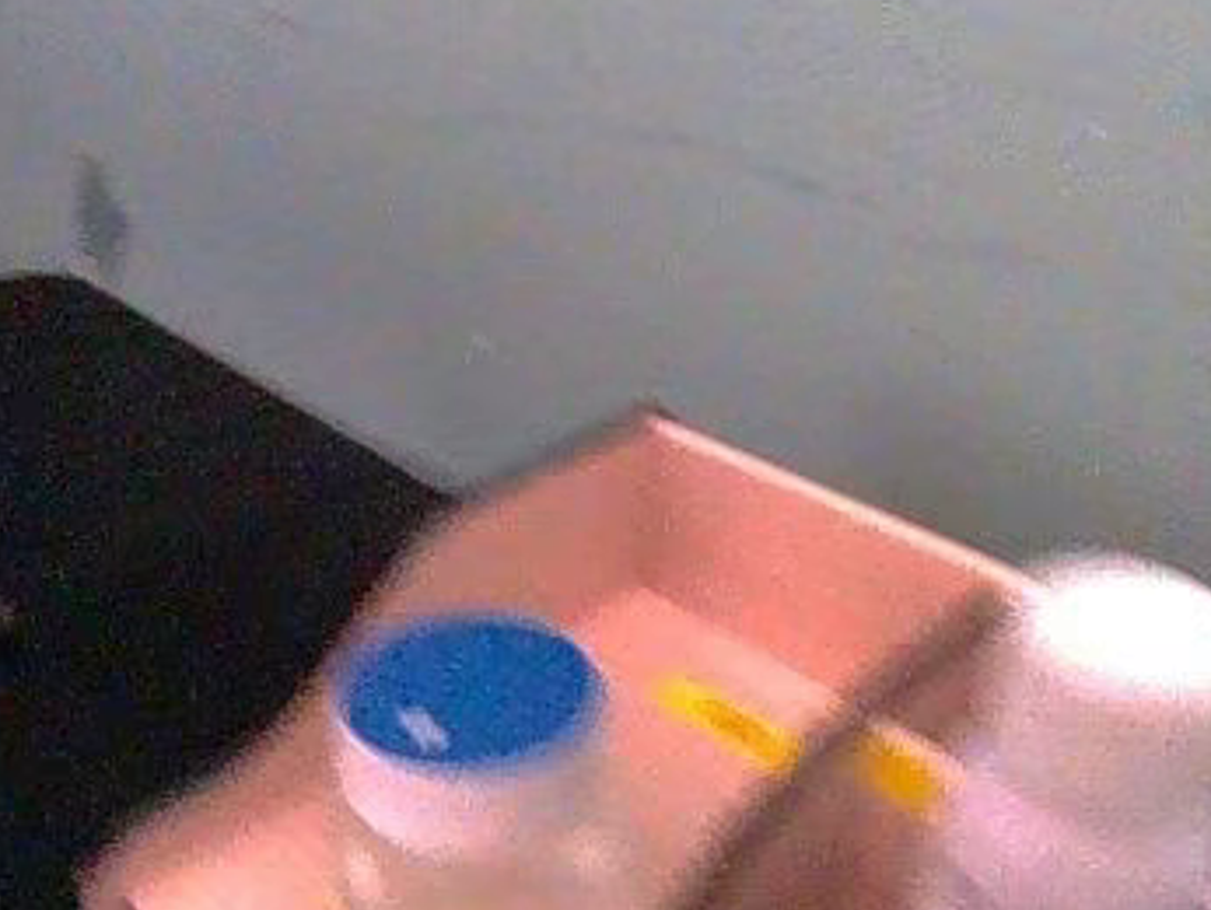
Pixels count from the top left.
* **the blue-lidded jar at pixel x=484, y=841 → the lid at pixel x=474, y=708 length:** 0.024 metres
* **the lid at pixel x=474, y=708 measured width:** 0.047 metres
